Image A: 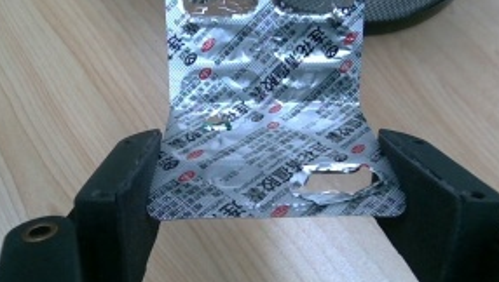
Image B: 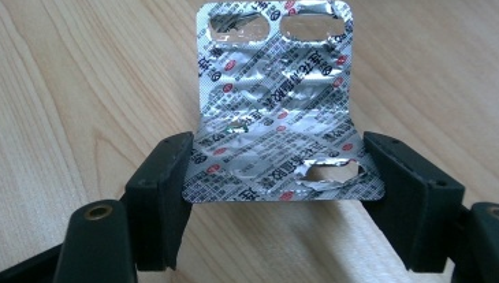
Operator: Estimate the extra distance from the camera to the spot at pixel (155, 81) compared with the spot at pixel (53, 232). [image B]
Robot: 2.7 cm
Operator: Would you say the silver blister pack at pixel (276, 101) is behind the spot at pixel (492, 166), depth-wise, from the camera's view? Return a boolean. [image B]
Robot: False
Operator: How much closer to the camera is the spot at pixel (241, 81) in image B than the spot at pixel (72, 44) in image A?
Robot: 15.0 cm
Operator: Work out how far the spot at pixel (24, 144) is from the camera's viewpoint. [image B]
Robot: 13.9 cm
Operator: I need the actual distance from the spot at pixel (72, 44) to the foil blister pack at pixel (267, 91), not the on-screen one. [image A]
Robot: 19.9 cm
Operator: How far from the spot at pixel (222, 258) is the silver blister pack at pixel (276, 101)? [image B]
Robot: 6.7 cm
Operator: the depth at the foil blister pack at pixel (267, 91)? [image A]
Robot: 9.7 cm
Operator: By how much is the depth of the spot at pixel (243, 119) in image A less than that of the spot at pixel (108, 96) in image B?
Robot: 5.3 cm
